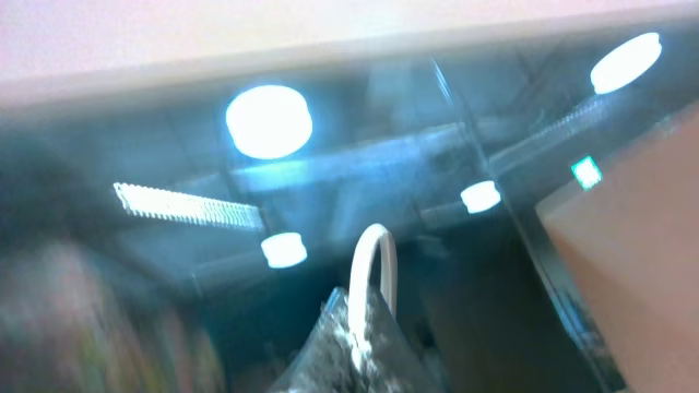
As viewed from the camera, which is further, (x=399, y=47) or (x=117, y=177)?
(x=117, y=177)

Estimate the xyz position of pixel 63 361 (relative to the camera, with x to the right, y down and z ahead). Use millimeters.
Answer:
(-484, 287, 602)

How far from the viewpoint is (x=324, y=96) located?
50.2cm

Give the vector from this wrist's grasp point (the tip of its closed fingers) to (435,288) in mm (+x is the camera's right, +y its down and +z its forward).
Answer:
(218, 195, 772)

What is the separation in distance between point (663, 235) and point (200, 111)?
2.505 feet

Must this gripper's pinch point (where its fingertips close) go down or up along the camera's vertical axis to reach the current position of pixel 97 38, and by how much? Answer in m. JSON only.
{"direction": "up", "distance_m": 0.189}

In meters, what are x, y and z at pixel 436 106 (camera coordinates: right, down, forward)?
(0.149, -0.147, 0.586)

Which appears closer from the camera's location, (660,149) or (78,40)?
(78,40)

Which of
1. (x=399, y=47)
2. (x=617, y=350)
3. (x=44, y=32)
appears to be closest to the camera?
(x=44, y=32)

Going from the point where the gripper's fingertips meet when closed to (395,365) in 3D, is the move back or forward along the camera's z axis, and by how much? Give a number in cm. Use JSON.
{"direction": "back", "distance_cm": 3.4}

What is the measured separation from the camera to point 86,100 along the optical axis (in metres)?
0.406

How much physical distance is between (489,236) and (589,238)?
0.213m

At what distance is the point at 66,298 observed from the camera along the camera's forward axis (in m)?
0.638

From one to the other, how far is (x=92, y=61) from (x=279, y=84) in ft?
0.662

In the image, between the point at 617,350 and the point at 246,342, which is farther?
the point at 246,342

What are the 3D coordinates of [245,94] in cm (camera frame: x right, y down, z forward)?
(-13.2, -13.1, 46.1)

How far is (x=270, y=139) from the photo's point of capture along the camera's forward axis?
54.6cm

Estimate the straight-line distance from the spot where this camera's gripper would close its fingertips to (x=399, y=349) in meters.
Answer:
0.032

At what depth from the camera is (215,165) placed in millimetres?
559

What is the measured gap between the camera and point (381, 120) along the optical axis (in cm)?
57.9

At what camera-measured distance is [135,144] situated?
1.582ft

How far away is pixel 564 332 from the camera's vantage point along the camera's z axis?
0.792 meters

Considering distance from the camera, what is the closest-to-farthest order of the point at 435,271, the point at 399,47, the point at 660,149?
the point at 399,47, the point at 660,149, the point at 435,271

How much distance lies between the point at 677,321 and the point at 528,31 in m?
0.532

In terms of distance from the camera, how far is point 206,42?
38.4 cm

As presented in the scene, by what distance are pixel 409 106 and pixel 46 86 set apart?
0.466 meters

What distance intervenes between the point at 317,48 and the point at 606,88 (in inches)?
22.51
